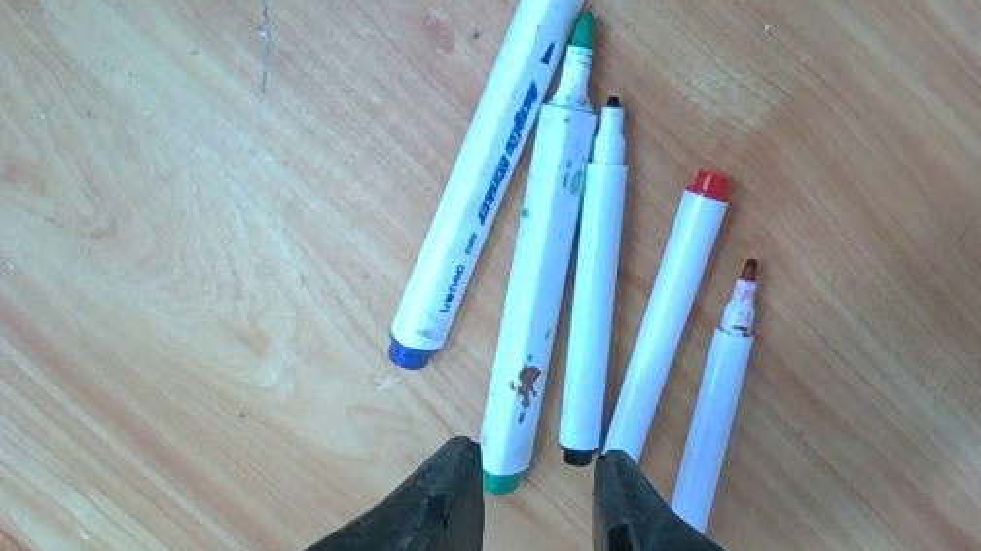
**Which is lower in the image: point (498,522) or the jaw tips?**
Point (498,522).

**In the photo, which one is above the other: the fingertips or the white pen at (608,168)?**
The white pen at (608,168).

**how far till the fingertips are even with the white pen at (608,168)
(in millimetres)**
68

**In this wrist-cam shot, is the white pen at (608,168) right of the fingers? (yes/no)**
Yes.

